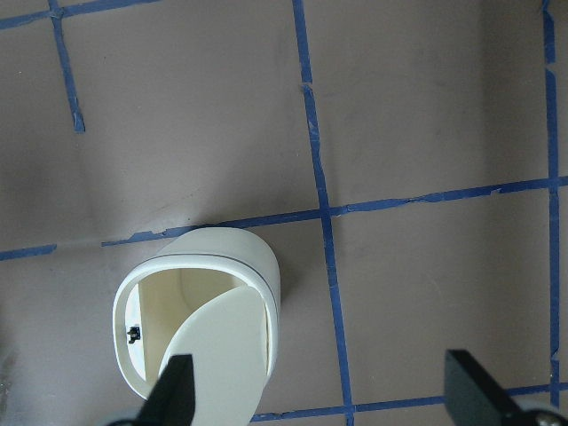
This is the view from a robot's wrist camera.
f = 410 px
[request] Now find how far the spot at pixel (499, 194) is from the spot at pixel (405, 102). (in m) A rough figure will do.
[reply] around 0.14 meters
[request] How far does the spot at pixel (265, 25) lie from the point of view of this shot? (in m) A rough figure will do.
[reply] around 0.40 meters
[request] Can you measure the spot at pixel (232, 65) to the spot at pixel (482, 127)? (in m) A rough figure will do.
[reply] around 0.26 meters
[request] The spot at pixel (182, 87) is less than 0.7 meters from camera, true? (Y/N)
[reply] Y
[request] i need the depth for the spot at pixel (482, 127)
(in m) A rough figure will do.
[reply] around 0.41 meters
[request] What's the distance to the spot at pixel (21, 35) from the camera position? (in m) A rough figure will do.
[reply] around 0.42 meters
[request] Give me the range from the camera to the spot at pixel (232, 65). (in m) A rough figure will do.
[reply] around 0.41 meters
